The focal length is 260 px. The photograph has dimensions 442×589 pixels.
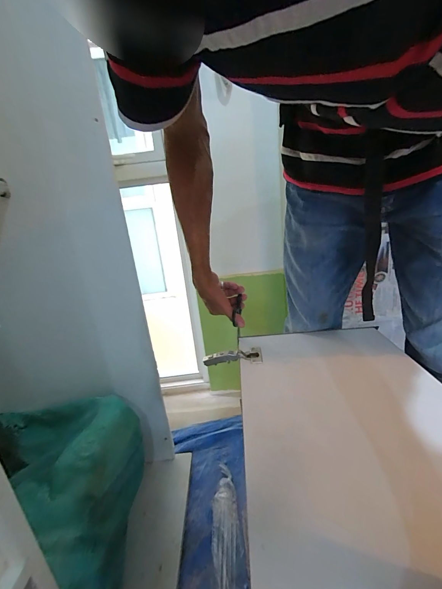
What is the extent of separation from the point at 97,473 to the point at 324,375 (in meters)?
0.480

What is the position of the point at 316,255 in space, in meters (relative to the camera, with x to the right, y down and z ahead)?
(0.193, -0.079, 0.531)

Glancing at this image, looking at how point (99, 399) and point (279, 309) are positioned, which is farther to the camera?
point (279, 309)

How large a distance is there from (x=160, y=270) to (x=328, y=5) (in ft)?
8.567

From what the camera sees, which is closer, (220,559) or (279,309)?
(220,559)

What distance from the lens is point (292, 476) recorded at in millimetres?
300

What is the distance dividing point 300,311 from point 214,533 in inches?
22.77

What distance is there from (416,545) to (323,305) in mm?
403

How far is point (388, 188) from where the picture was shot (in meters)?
0.379

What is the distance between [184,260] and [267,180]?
17.17 inches

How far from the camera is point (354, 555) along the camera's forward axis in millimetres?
230

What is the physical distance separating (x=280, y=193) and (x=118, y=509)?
0.982m

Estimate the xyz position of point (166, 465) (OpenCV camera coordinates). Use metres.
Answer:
(-0.167, 0.525, 0.811)

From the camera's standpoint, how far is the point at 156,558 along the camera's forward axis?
0.591 m

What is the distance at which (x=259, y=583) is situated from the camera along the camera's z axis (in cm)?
21.3

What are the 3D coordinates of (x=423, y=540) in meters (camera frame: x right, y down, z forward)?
(0.173, 0.210, 0.225)

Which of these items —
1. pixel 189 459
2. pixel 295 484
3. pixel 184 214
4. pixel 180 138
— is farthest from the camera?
pixel 189 459

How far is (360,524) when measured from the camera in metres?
0.251

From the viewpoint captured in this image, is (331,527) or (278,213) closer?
(331,527)

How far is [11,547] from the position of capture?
0.844ft

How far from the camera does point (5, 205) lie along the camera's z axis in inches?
24.66

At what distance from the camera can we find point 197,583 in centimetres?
56.6

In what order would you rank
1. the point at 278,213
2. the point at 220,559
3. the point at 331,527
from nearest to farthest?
the point at 331,527 → the point at 220,559 → the point at 278,213
